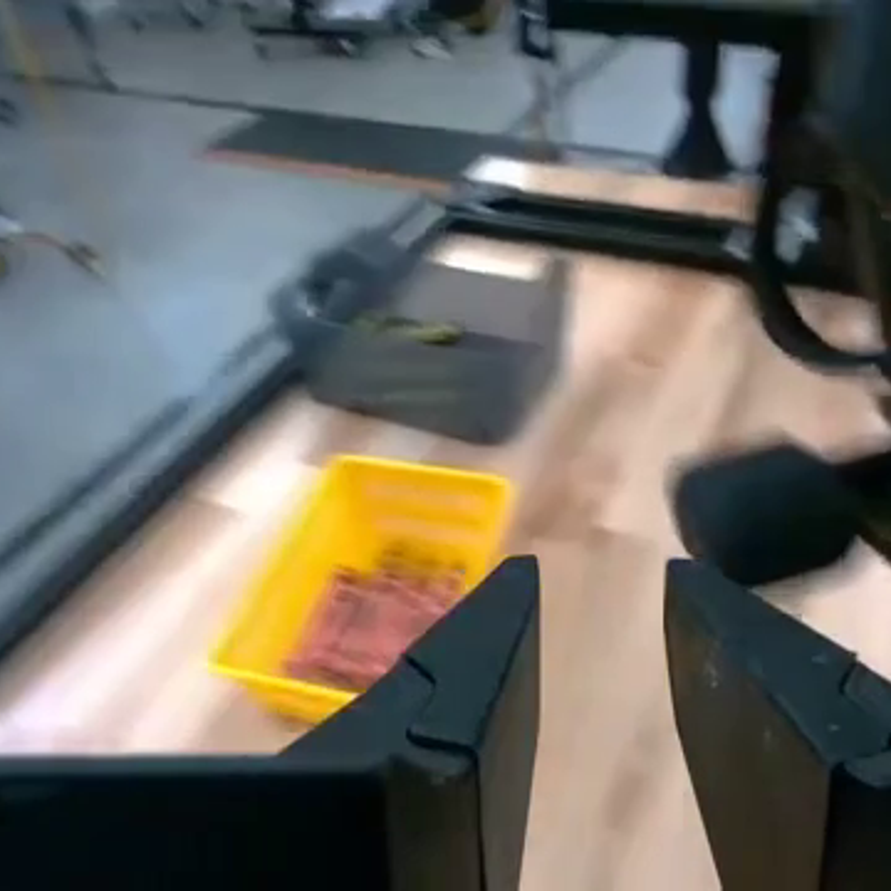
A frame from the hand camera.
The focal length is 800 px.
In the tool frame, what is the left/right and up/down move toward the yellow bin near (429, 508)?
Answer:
The sideways and vertical offset from the gripper's axis to the yellow bin near (429, 508) is 2.8 inches left and 5.5 inches down.
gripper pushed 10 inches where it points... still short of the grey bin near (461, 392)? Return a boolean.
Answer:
True
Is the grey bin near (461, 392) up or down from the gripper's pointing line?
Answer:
To aim directly at the grey bin near (461, 392), the end effector must shift, in its own frame, down.
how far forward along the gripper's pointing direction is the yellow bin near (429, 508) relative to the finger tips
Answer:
13.5 inches.
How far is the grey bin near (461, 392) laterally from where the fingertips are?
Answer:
2.3 inches left to line up with the grey bin near (461, 392).
